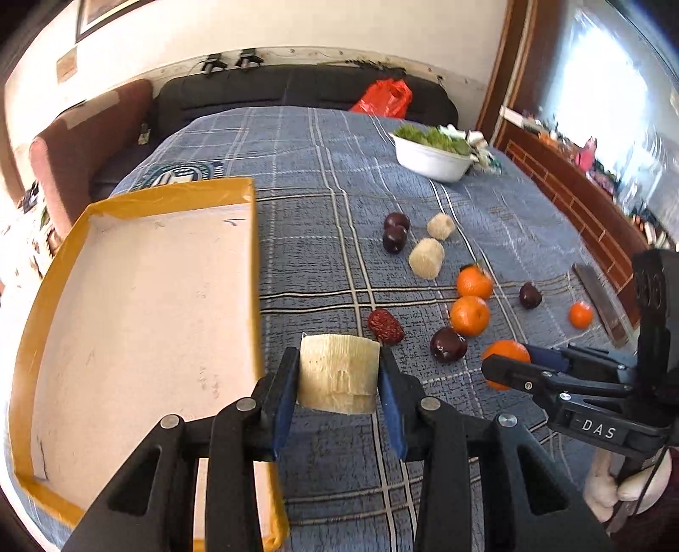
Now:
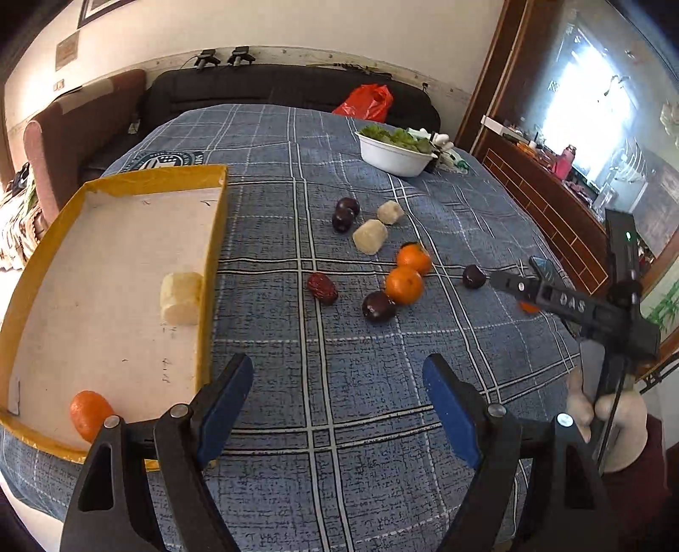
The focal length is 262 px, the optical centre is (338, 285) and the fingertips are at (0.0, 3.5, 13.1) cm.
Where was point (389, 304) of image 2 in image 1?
[459, 341]
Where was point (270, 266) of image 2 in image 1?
[322, 301]
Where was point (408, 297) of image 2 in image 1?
[475, 330]
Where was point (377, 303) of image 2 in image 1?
[447, 341]
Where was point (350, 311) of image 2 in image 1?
[417, 350]
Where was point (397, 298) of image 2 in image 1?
[465, 332]
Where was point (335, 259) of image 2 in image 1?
[392, 288]
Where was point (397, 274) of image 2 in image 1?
[464, 306]
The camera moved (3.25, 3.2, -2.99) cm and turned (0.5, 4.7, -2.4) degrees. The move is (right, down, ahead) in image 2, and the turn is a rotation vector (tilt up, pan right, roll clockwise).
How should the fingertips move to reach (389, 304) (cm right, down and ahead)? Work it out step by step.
In image 1: (459, 341)
Lens distortion: too large to triangulate
Depth by eye ≈ 21.3 cm
Right of the camera = (x - centre x) × depth / focal length = (389 - 338) × 21.3 / 262 = 4.1 cm
Down from the camera = (y - centre y) × depth / focal length = (304 - 285) × 21.3 / 262 = 1.5 cm
Offset = (right, down, depth) - fingertips = (4.1, 1.5, 21.3) - (0.0, 3.5, 13.1) = (4.1, -2.0, 8.2) cm
Between the fingers? no
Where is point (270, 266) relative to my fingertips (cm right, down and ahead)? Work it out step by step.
In image 1: (322, 301)
Lens distortion: small
Corrected for the turn = (322, 301) rotated by (-0.5, -4.7, 2.4) degrees = (300, 302)
Disparity in y = 302 - 266 = 36 px
Pixels from centre = 302 - 285 = 17 px
Depth = (focal length × move down - pixels from centre × move ahead) / disparity = (262 × 3.2 - 17 × (-2.99)) / 36 = (838.4 - (-50.83)) / 36 = 889.23 / 36 = 24.7 cm
Right of the camera = (x - centre x) × depth / focal length = (270 - 338) × 24.7 / 262 = -6.4 cm
Down from the camera = (y - centre y) × depth / focal length = (266 - 285) × 24.7 / 262 = -1.8 cm
Offset = (right, down, depth) - fingertips = (-6.4, -1.8, 24.7) - (0.0, 3.5, 13.1) = (-6.4, -5.3, 11.6) cm
Between the fingers? no
